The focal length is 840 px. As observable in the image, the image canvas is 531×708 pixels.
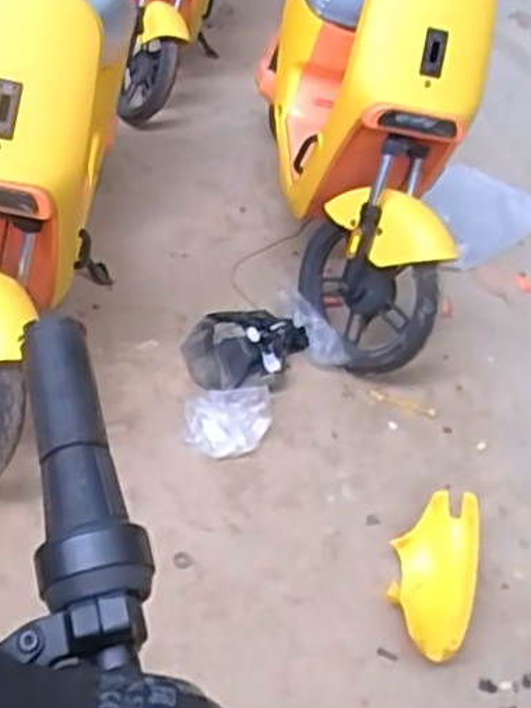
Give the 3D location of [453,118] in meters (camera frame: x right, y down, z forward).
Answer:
(0.400, -0.510, 1.811)

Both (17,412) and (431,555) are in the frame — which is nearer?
(17,412)

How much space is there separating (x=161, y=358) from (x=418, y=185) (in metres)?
0.731

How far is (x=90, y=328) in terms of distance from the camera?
208.9 cm

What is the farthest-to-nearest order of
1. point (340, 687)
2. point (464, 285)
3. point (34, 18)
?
1. point (464, 285)
2. point (340, 687)
3. point (34, 18)

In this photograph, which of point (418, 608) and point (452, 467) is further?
point (452, 467)

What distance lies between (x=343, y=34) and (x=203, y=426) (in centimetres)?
111.5

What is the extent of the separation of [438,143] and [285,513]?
85.3 cm

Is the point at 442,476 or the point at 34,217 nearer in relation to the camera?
the point at 34,217

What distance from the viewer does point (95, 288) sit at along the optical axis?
7.240 feet

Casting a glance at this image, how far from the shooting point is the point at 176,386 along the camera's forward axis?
1.956 metres

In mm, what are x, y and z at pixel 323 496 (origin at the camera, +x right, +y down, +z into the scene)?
(111, 280, 1790)

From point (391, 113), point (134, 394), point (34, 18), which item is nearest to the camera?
point (34, 18)

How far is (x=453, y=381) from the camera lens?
6.757 feet

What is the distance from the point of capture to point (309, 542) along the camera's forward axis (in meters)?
1.716

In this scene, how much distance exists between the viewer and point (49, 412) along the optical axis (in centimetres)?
40.7

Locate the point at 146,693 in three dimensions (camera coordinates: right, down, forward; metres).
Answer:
(-0.044, 0.119, 0.315)

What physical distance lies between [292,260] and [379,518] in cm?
84.2

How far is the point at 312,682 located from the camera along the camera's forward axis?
1519mm

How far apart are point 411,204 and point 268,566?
2.700 feet

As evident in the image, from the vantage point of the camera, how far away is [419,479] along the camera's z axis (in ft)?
6.029

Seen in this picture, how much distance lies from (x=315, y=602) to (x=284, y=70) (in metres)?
1.478

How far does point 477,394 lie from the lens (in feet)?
6.662
